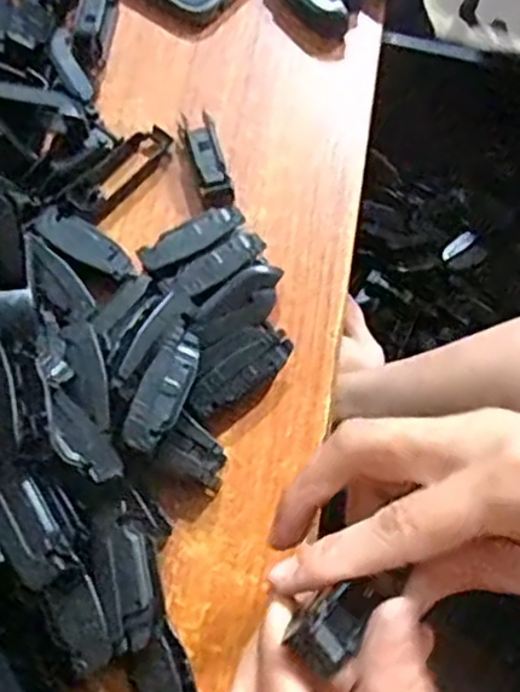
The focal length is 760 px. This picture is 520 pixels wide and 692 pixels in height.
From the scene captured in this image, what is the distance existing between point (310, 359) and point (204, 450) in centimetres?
6.2

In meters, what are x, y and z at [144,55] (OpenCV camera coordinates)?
(-0.058, -0.148, 0.387)

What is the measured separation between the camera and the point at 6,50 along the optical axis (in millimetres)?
355

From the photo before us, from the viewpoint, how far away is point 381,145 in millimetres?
781

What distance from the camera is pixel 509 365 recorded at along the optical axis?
16.56 inches

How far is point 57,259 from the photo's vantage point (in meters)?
0.33

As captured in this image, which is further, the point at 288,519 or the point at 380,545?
the point at 288,519

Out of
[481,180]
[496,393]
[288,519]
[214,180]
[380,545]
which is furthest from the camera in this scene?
[481,180]

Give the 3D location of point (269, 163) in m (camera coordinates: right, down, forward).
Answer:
(0.005, -0.088, 0.362)

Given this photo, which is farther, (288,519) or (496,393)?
(496,393)

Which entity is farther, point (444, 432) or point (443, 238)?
point (443, 238)

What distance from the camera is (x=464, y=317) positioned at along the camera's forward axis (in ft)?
2.50

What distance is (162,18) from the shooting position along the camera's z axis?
0.40 metres

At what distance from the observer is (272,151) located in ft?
1.20

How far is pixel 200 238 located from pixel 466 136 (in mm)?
534

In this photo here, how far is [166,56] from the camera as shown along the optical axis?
387 mm

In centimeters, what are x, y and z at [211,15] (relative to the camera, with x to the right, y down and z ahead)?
(-2.5, -17.2, 39.1)

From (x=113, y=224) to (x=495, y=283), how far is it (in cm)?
53.5

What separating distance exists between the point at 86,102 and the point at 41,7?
61mm

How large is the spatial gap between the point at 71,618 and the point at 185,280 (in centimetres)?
13.7

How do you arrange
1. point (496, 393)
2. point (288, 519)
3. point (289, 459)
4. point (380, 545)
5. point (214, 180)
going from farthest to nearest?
point (496, 393), point (214, 180), point (289, 459), point (288, 519), point (380, 545)

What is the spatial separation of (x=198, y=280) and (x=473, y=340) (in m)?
0.21

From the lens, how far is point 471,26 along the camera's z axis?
1132 millimetres
